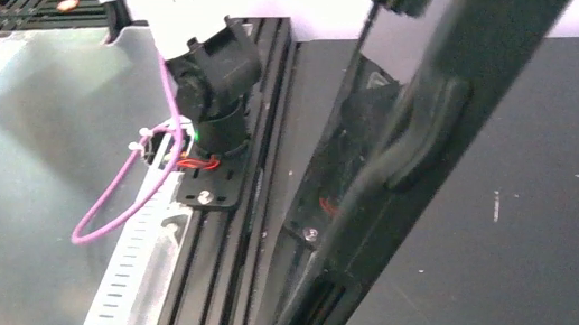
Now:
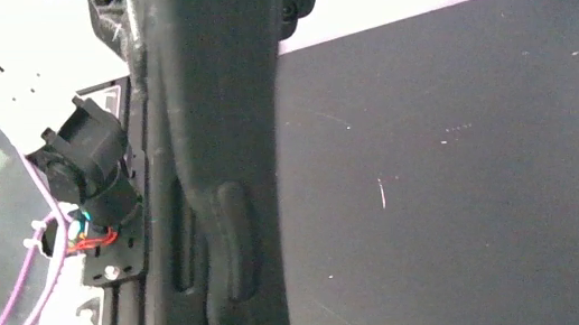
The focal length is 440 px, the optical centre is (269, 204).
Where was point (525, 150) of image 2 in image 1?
out of view
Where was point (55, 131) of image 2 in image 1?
[200, 43]
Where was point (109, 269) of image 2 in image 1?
[203, 193]
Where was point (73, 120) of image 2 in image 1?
[218, 38]
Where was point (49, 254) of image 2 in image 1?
[149, 163]
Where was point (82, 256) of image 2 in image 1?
[179, 173]
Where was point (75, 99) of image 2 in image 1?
[227, 18]
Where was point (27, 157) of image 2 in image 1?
[165, 62]
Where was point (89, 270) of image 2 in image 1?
[183, 188]
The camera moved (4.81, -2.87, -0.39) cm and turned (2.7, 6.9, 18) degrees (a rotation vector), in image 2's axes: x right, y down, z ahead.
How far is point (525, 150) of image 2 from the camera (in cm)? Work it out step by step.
Same point in image 1: out of view, so can't triangulate
Depth: about 47.5 cm
